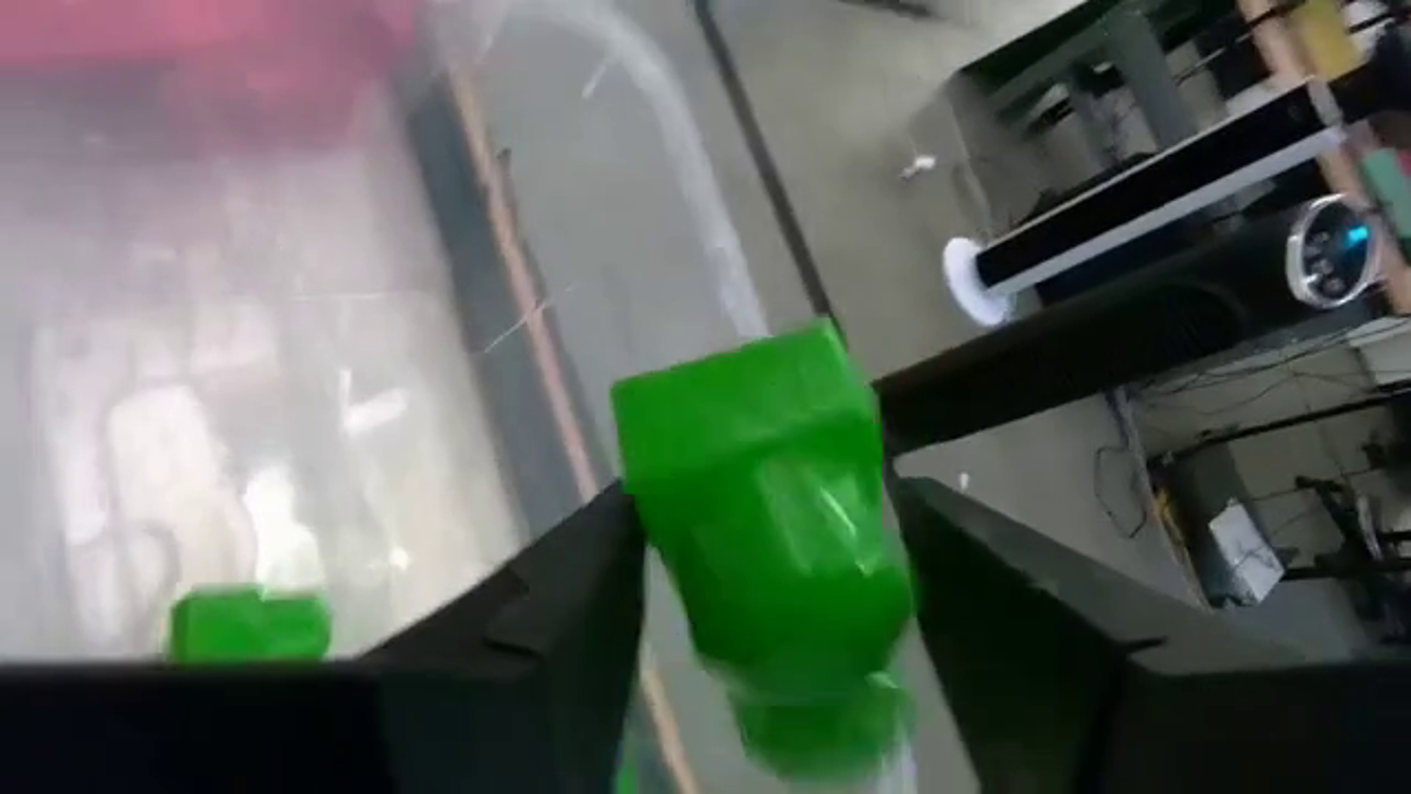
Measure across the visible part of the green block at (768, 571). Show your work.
True size ~ 3.0 cm
Edges: (680, 599), (897, 531)
Apparent size = sqrt((897 - 680)**2 + (599 - 531)**2) = 227 px
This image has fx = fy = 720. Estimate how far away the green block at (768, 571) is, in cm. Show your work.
Distance = focal length * true size / apparent size = 720 * 3.0 / 227 = 9.5 cm
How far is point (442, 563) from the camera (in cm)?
27.8
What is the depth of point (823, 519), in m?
0.091
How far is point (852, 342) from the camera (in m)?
1.789
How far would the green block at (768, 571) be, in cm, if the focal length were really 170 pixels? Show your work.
Distance = focal length * true size / apparent size = 170 * 3.0 / 227 = 2.2 cm
